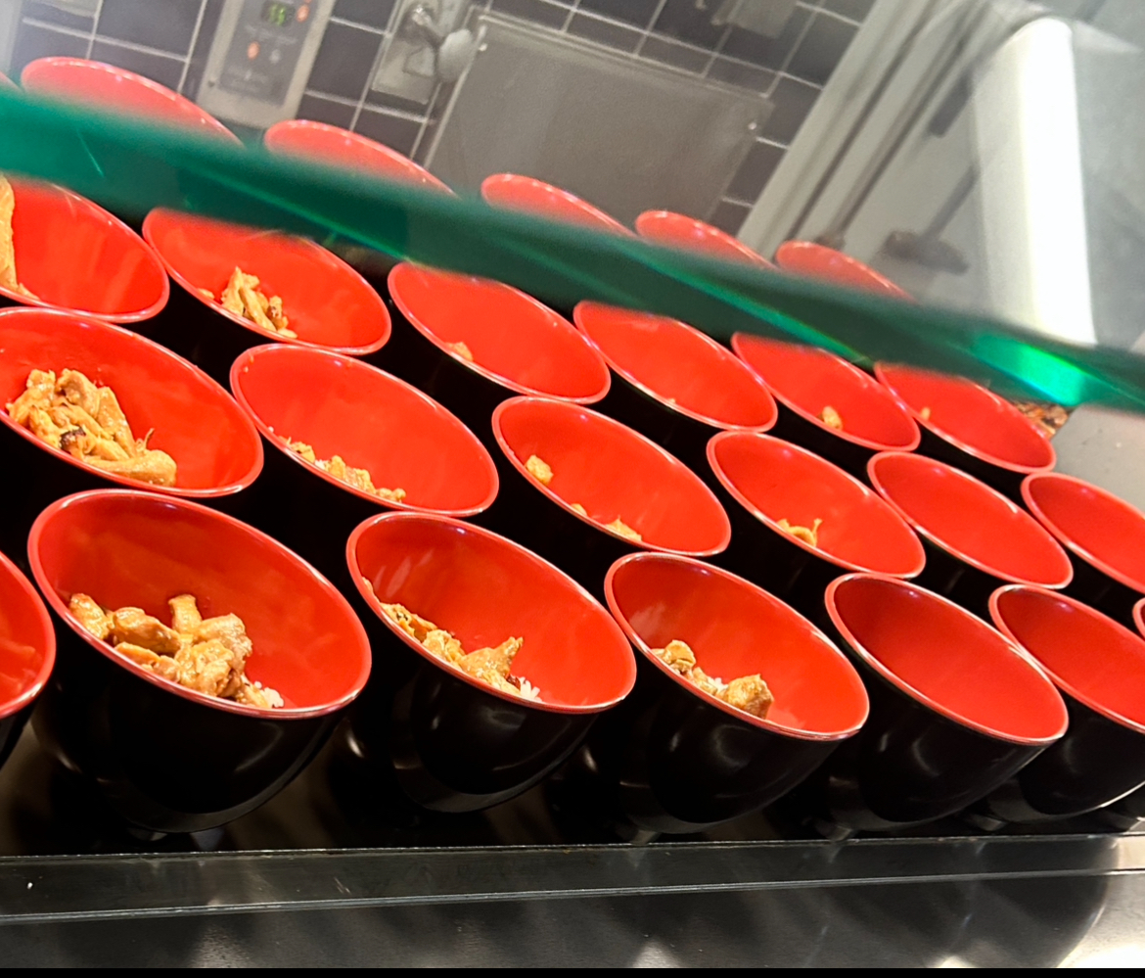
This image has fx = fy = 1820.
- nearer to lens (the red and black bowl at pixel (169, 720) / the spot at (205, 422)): red and black bowl at pixel (169, 720)
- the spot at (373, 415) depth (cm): 103.1
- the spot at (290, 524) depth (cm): 87.7
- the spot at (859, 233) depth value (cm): 68.4
